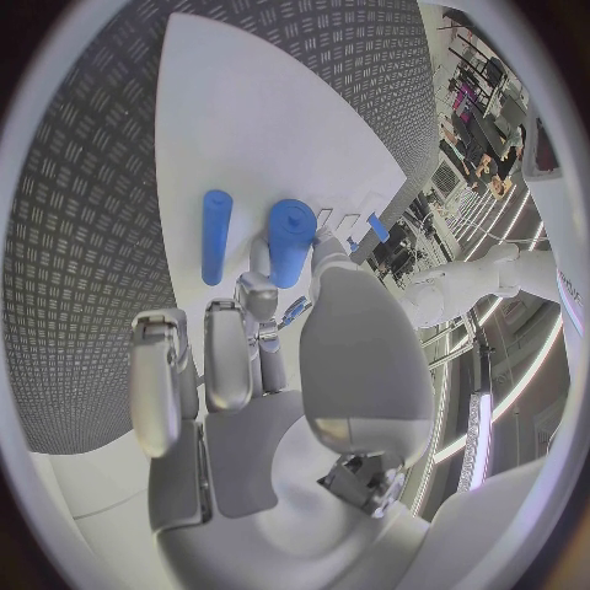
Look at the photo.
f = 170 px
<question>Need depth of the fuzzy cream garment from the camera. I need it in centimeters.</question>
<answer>I can't answer that: there isn't a fuzzy cream garment in the photo.</answer>
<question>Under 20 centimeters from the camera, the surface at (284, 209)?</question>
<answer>yes</answer>
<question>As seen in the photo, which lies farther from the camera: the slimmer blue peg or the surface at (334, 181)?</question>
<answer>the surface at (334, 181)</answer>
